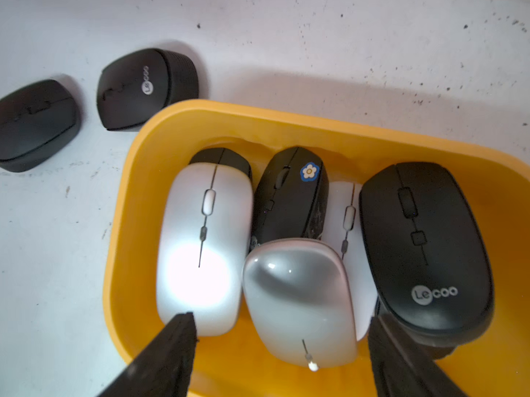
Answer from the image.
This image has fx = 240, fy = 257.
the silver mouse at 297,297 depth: 13.2 centimeters
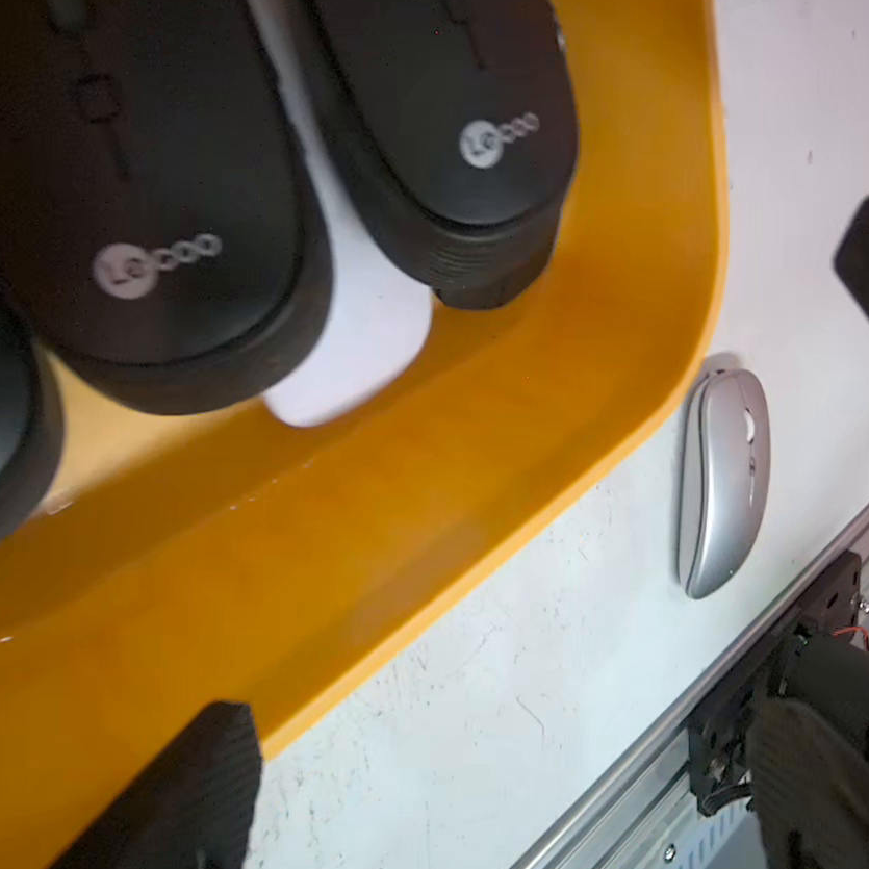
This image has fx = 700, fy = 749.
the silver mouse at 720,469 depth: 32.2 centimeters
